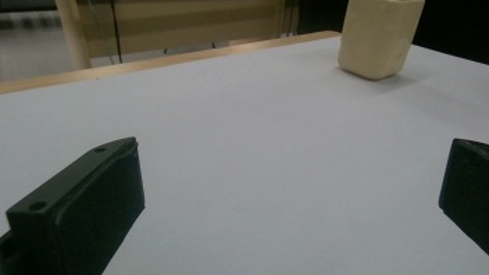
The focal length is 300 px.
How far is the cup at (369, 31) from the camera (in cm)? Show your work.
True size ≈ 10.3 cm
Edge pixels: (343, 24), (411, 43)
Apparent size = sqrt((411 - 343)^2 + (43 - 24)^2) = 71 px
Distance from the camera = focal length * true size / apparent size = 300 * 10.3 / 71 = 43.5 cm
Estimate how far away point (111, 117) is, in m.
0.314
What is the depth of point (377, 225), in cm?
21.6
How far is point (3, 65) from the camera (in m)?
2.128
